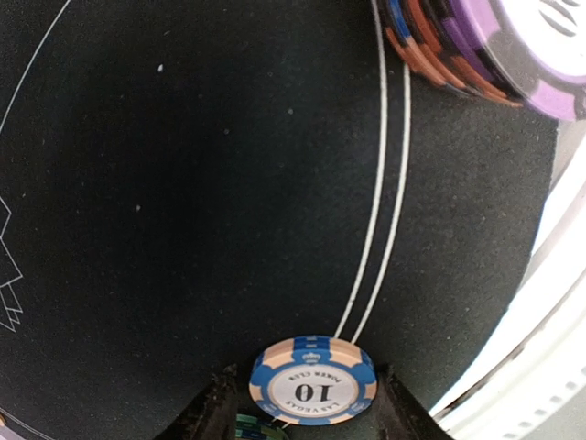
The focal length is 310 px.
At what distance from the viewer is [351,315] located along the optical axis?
0.265 ft

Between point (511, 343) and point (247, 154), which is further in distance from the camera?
point (511, 343)

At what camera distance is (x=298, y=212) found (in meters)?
0.07

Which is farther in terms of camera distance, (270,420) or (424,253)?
(270,420)

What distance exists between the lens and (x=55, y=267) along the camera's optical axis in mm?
78

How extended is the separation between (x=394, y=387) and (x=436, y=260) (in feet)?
0.12

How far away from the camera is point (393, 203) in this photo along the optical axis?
2.69 inches

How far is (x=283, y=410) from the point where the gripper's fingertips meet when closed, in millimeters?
11

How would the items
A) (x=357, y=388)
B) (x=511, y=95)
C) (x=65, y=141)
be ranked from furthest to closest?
1. (x=357, y=388)
2. (x=65, y=141)
3. (x=511, y=95)

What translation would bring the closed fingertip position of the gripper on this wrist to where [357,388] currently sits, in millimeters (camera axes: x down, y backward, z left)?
(-4, 9, -16)

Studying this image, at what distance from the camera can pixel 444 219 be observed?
0.228 ft

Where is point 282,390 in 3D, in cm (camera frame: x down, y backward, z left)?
(4.9, -8.5, 0.6)

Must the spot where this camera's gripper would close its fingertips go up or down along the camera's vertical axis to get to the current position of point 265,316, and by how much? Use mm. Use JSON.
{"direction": "up", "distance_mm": 28}

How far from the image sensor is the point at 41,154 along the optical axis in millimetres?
63

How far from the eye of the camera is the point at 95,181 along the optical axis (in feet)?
0.22

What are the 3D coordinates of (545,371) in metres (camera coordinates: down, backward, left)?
(0.063, -0.097, -0.107)

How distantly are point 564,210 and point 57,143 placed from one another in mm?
147

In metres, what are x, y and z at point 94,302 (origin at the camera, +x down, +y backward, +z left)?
(0.024, -0.082, 0.067)

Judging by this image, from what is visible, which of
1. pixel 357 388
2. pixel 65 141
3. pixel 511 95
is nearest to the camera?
pixel 511 95

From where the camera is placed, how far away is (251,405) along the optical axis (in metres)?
0.10

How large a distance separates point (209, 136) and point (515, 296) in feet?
0.33

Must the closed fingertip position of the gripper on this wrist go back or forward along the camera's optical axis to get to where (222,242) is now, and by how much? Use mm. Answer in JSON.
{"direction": "back", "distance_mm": 21}

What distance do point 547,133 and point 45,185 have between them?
13.8 centimetres

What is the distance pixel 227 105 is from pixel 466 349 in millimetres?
100

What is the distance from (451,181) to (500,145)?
1.6 cm

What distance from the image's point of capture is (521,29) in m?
0.03

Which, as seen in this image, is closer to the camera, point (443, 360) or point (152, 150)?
point (152, 150)
